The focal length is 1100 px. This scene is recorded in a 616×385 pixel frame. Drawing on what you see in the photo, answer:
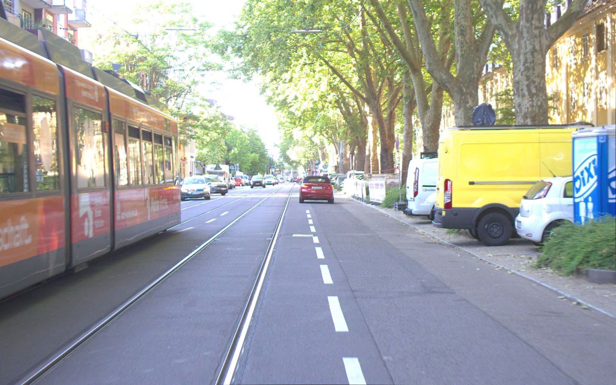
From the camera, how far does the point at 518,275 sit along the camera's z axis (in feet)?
56.1

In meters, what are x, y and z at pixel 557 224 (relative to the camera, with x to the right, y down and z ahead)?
(4.70, 0.67, 20.56)

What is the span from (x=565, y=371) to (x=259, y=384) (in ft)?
8.27

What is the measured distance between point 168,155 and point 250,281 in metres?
9.06

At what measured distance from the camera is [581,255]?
631 inches

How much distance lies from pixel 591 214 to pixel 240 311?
9.00 meters

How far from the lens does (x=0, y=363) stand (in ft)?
30.1

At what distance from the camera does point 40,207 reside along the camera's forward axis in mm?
12315

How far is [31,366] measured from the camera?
9.03 m

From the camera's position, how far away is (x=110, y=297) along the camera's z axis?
13.9 metres

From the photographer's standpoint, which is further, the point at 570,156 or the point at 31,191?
the point at 570,156

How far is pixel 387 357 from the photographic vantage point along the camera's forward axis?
9192 millimetres

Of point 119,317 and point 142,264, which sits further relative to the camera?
point 142,264

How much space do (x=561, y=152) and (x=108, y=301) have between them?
12.5 metres

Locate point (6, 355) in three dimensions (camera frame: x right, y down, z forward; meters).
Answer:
(-2.61, 1.44, 9.58)

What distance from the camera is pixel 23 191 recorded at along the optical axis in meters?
11.7

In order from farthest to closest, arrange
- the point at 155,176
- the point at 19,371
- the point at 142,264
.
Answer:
the point at 155,176, the point at 142,264, the point at 19,371

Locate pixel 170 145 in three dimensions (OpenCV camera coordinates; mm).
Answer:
(-3079, -975, 25010)

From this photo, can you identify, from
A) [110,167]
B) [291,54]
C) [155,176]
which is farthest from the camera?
[291,54]

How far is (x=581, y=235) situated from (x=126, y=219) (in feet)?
24.1

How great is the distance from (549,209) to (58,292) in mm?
9951

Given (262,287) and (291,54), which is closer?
(262,287)

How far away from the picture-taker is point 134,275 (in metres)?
16.8
